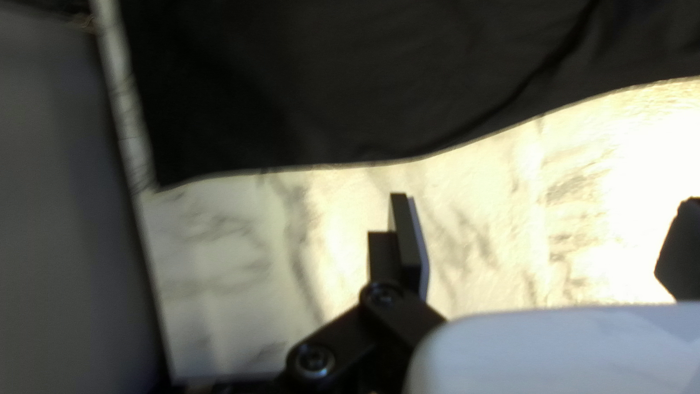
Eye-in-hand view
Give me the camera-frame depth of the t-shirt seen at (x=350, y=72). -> 47 cm.
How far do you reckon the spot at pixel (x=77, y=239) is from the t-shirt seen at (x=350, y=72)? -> 34 cm.
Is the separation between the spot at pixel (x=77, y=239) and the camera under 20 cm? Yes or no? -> No.
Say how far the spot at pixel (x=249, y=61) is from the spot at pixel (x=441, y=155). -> 23 cm.
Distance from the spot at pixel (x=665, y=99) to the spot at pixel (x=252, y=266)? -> 46 cm.
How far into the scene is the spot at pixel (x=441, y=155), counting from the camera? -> 47 cm.
